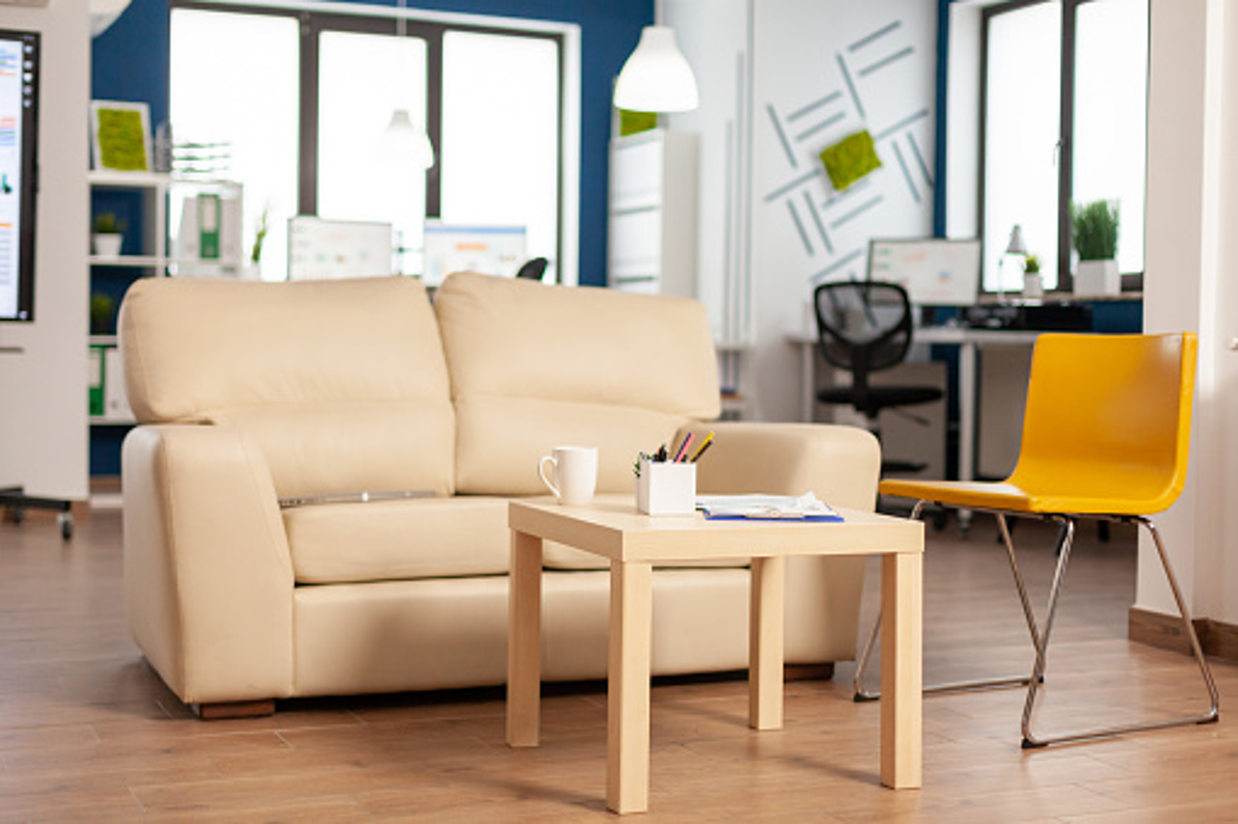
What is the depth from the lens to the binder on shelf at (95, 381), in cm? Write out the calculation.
Opposite edges: (97, 345), (96, 418)
Actual size across the line of sight ≈ 31.5 cm
Size in pixels = sqrt((97 - 96)^2 + (418 - 345)^2) = 73 px
Focal length ≈ 1540 px
Depth = focal length * actual size / size in pixels = 1540 * 31.5 / 73 = 664.5 cm
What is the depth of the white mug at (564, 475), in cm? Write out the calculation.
Opposite edges: (537, 472), (598, 472)
Actual size across the line of sight ≈ 10.2 cm
Size in pixels = 598 - 537 = 61 px
Depth = focal length * actual size / size in pixels = 1540 * 10.2 / 61 = 257.5 cm
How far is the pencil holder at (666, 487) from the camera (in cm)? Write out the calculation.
Opposite edges: (635, 487), (696, 487)
Actual size across the line of sight ≈ 9.7 cm
Size in pixels = 696 - 635 = 61 px
Depth = focal length * actual size / size in pixels = 1540 * 9.7 / 61 = 244.9 cm
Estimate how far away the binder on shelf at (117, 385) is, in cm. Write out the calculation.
Opposite edges: (118, 348), (118, 422)
Actual size across the line of sight ≈ 32.1 cm
Size in pixels = 422 - 348 = 74 px
Depth = focal length * actual size / size in pixels = 1540 * 32.1 / 74 = 668.0 cm
